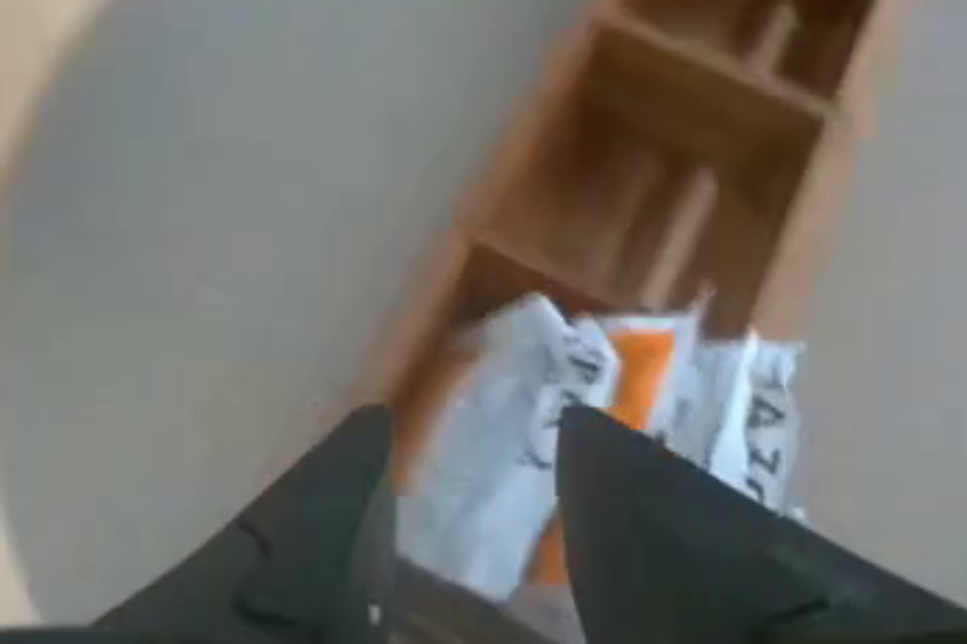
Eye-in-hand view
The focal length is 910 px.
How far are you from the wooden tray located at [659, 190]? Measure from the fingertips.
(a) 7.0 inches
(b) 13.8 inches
(a) 7.0 inches
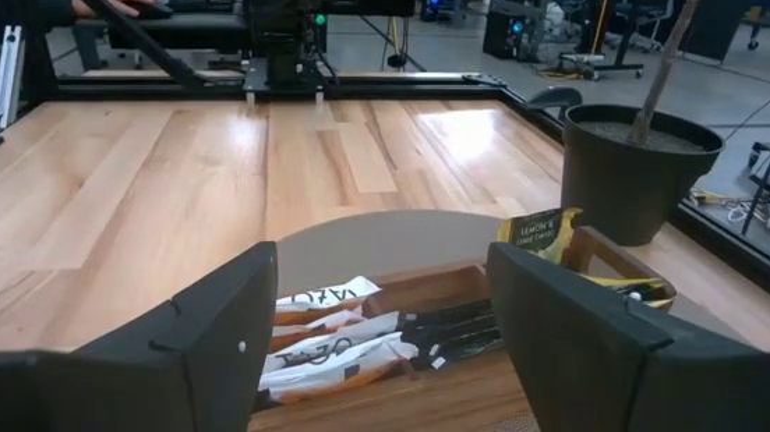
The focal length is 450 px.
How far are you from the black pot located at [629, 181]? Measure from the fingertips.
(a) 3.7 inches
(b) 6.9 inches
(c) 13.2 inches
(c) 13.2 inches
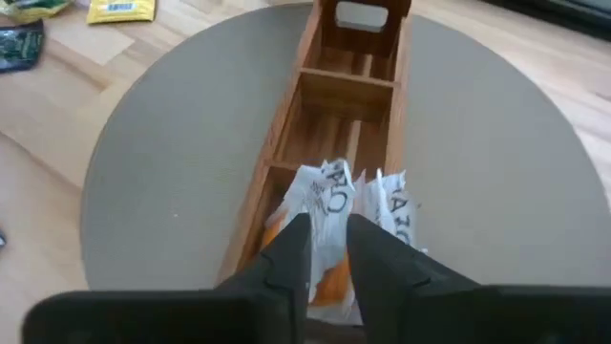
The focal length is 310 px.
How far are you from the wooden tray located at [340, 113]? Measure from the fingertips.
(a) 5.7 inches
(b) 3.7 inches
(a) 5.7 inches
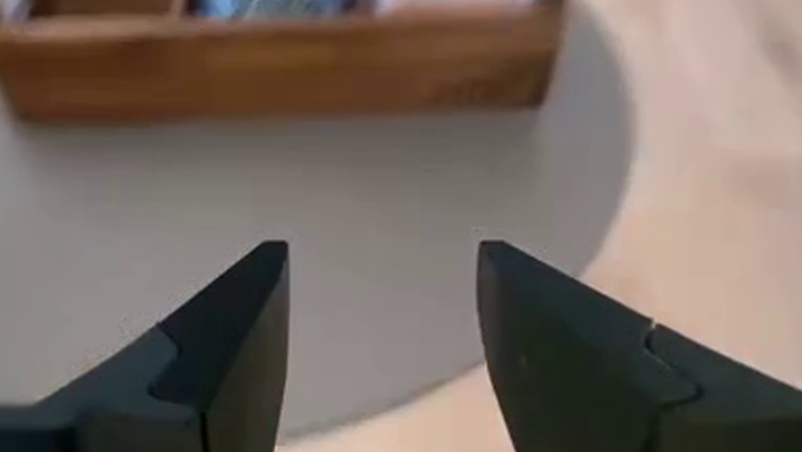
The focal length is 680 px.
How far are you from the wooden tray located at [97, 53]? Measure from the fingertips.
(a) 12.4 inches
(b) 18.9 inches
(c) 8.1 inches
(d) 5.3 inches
(c) 8.1 inches
